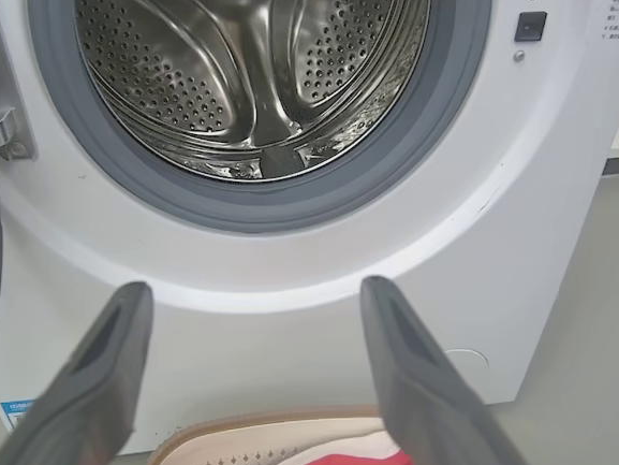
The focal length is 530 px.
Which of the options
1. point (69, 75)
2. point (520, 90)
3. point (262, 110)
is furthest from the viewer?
point (262, 110)

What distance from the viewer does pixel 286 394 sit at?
1.916 ft

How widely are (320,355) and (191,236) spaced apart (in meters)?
0.194

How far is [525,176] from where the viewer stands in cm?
47.9

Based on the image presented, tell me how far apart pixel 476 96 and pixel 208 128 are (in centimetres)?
45.2

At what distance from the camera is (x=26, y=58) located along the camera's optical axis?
0.373 m

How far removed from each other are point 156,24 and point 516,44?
1.590 ft

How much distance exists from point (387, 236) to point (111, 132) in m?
0.264

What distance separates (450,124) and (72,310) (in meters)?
0.375

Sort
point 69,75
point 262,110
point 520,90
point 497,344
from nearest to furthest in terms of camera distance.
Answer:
point 69,75 < point 520,90 < point 497,344 < point 262,110

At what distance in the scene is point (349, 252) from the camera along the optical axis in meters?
0.512

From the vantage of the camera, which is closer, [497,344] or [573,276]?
[497,344]

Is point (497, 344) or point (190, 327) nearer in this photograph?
point (190, 327)

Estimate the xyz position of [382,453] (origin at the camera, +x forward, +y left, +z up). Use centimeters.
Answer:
(48.6, -6.7, -20.7)

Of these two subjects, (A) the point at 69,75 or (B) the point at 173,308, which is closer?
(A) the point at 69,75

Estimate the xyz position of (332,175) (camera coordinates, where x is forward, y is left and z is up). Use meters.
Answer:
(0.489, -0.019, 0.052)

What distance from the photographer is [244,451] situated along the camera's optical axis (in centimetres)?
51.5

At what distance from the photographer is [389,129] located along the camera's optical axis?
479 millimetres

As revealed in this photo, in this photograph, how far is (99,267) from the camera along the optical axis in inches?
18.15

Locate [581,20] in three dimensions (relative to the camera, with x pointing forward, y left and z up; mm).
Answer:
(418, -207, 161)

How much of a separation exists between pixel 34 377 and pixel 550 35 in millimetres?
557

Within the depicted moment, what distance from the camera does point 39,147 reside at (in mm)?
407

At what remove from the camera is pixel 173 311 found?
1.610 feet
